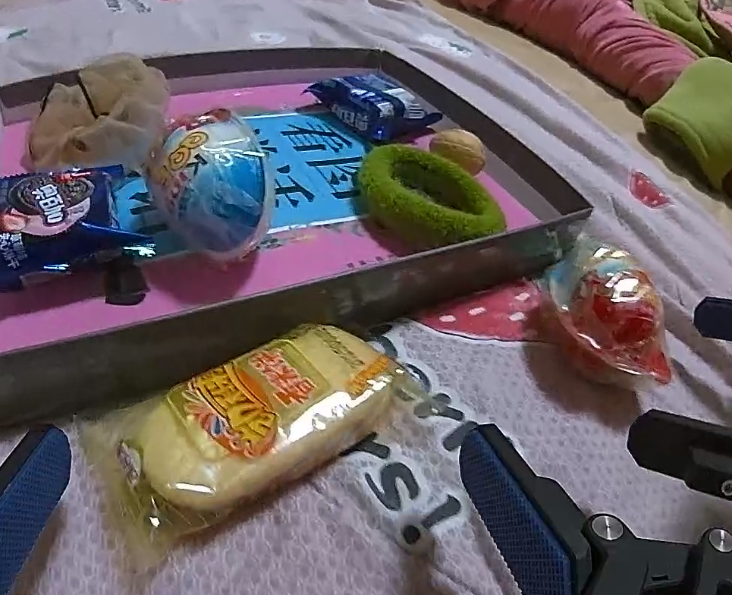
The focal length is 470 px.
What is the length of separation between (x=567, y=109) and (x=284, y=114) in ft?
1.10

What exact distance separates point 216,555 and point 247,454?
0.03 m

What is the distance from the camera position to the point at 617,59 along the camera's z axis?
2.006 feet

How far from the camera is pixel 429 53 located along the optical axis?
44.9 cm

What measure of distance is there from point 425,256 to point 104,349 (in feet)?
0.38

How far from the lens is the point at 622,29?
23.80 inches

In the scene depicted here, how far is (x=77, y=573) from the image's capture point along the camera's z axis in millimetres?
92

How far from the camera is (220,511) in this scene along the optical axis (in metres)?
0.11

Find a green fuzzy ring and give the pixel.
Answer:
(428,189)

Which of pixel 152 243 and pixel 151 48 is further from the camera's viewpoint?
pixel 151 48

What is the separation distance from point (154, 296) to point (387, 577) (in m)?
0.13

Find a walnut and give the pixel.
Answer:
(457, 148)

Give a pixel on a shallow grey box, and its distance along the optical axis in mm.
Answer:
(277,322), 152 mm

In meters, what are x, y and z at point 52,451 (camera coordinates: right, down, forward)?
(-0.072, 0.038, 0.089)

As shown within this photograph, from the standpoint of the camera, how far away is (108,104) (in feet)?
0.66

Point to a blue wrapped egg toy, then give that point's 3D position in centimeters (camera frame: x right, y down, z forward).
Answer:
(214, 185), at (-5.2, -4.0, 15.5)

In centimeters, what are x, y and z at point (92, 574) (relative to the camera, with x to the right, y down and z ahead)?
(-6.9, 7.6, 9.4)

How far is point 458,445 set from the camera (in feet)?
0.50

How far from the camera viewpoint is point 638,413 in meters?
0.17

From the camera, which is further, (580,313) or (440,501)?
(580,313)

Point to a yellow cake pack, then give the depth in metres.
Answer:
[254,417], 0.121 metres

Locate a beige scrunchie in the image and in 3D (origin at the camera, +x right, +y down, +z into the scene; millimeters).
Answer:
[99, 108], at (-132, -99, 198)

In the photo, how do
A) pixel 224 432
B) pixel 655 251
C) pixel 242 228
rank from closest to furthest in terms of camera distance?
pixel 224 432 → pixel 242 228 → pixel 655 251
